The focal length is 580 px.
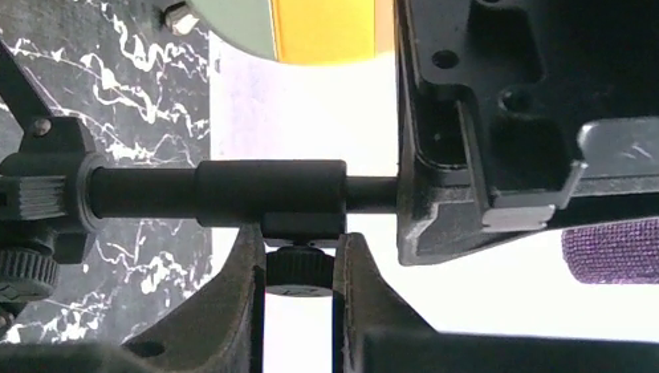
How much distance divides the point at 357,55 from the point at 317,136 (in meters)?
0.190

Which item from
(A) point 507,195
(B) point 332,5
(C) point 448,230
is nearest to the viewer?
(A) point 507,195

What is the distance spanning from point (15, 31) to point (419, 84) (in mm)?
256

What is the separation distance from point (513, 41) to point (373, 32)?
1.278 ft

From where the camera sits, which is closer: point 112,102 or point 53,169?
point 53,169

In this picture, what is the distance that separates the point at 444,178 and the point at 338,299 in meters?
0.028

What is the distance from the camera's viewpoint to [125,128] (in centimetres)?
39.8

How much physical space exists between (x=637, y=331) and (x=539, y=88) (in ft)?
2.150

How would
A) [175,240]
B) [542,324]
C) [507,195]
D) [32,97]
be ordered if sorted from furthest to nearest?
[542,324] > [175,240] > [32,97] > [507,195]

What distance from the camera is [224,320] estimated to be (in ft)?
0.282

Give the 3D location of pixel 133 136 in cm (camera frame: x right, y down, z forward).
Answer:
(-14.0, -3.6, 41.2)

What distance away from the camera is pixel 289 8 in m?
0.446

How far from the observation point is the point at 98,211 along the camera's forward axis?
0.502 feet

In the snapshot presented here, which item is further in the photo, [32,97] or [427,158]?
[32,97]

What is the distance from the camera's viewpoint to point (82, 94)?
33.8 cm

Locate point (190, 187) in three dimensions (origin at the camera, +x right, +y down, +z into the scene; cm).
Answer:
(-3.6, 0.0, 15.0)

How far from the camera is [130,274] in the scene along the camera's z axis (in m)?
0.407

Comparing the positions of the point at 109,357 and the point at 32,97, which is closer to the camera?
the point at 109,357

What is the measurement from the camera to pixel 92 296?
0.349 meters

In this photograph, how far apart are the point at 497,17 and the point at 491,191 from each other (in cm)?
2.7

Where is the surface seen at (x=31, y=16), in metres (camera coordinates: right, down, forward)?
(-0.149, -0.085, 0.285)

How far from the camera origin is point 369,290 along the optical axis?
0.099m

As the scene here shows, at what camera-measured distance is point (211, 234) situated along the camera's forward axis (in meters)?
0.625
